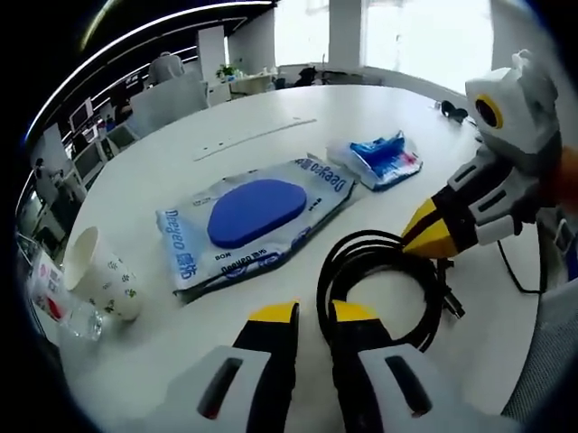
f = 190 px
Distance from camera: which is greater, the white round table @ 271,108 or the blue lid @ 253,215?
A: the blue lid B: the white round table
B
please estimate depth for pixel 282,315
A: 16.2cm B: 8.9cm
B
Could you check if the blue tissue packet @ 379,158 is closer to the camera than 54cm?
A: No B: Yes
B
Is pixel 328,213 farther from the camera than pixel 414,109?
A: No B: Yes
A
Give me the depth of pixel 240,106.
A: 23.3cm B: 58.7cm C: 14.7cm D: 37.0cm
B
